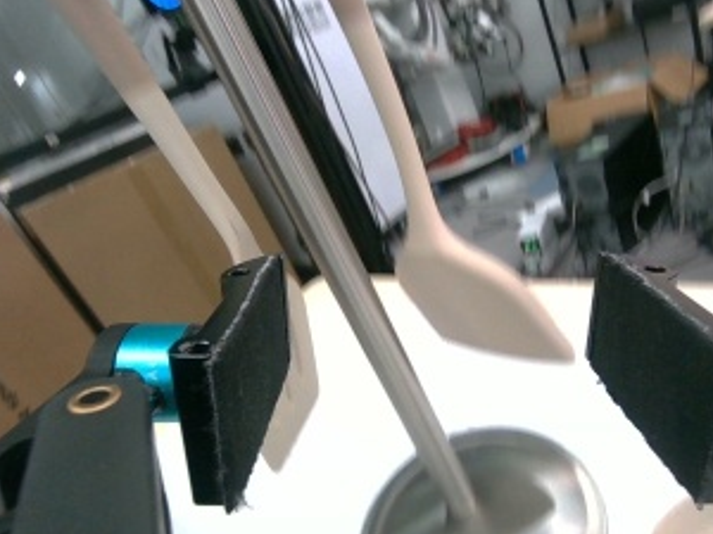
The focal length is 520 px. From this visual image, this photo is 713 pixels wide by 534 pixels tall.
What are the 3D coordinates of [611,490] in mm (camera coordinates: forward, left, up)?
(275, -141, -124)

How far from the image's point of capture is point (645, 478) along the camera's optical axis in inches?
10.73

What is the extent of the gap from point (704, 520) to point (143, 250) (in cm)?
193.5

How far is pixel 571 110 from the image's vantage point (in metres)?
2.450

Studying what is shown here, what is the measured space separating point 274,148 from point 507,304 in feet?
0.440

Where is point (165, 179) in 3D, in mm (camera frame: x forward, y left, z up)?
(1946, 701, 324)

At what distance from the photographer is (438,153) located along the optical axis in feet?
10.076

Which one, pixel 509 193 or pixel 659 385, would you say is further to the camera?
pixel 509 193

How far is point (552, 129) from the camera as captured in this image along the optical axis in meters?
2.575

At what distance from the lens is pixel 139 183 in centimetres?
189.8

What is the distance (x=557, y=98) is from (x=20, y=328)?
2.512 m

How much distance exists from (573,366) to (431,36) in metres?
2.822

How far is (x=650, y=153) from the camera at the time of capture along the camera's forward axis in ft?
5.325

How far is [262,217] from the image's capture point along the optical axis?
7.113ft

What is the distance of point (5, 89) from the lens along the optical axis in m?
2.459

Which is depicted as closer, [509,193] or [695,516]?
[695,516]

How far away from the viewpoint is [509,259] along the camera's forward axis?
1.962m

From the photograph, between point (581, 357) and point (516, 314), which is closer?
point (516, 314)

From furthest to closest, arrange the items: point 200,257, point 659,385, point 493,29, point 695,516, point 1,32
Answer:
point 493,29
point 1,32
point 200,257
point 695,516
point 659,385

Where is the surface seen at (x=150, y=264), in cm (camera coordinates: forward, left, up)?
(191.5, 74.1, 0.8)

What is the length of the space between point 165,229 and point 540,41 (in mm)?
2462

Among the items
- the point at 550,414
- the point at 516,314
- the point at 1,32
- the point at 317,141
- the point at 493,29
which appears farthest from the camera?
the point at 493,29

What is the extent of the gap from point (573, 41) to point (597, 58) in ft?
0.709
